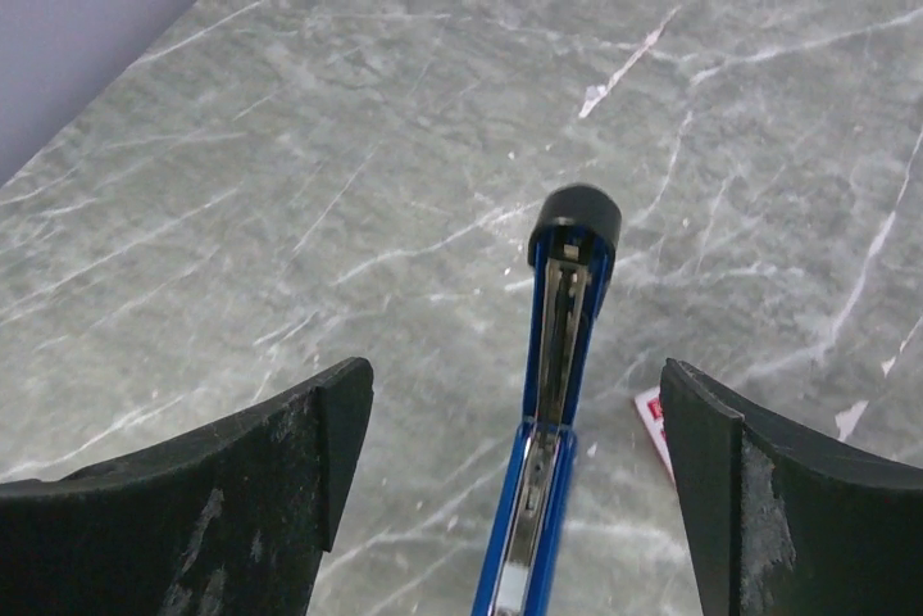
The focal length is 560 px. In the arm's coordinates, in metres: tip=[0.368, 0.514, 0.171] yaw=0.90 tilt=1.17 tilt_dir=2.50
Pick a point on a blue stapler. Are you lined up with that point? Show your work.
Blue stapler: at (576, 231)
Going straight down, the gripper lands at: (538, 418)
Offset right in the picture ≈ 0.017 m
Offset up in the picture ≈ 0.044 m
Picture right, in the arm's axes = (cos(yaw), sin(yaw)) = (cos(0.90), sin(0.90)) = (0.622, 0.783)
Picture up, in the arm's axes = (-sin(yaw), cos(yaw)) = (-0.783, 0.622)
Move = offset right * picture right + offset up * picture up = 0.017 * (0.622, 0.783) + 0.044 * (-0.783, 0.622) = (-0.024, 0.041) m
Goal = tip + move = (0.368, 0.514) + (-0.024, 0.041) = (0.344, 0.555) m
Distance to move = sqrt((-0.024)^2 + 0.041^2) = 0.048 m
Lined up (within 0.02 m)? 0.048 >= 0.02, so no
